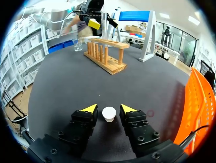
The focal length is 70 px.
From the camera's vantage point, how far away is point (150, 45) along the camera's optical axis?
145.1 centimetres

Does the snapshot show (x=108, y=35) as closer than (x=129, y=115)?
No

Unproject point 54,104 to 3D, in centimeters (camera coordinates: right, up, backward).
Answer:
(-13.1, -6.0, -12.6)

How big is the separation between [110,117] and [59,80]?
0.200 meters

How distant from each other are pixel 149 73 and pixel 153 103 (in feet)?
0.422

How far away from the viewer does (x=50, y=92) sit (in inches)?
5.92

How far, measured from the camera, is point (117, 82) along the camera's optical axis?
18.9 cm

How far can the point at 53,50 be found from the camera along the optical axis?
46.89 inches

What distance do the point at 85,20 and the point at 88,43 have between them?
12.5 cm

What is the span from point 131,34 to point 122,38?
1.160m

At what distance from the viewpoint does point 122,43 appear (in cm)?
20.4

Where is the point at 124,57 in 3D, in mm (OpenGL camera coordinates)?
(72, 107, -329)

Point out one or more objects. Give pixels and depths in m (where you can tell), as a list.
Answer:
- small white stopper [108,113]: 0.096 m
- glass beaker [77,44]

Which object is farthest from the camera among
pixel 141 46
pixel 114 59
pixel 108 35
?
pixel 141 46

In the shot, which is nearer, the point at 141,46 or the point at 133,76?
the point at 133,76

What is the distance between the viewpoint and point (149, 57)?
1.085ft

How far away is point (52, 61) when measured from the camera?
32.7 cm

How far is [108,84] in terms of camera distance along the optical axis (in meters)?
0.183
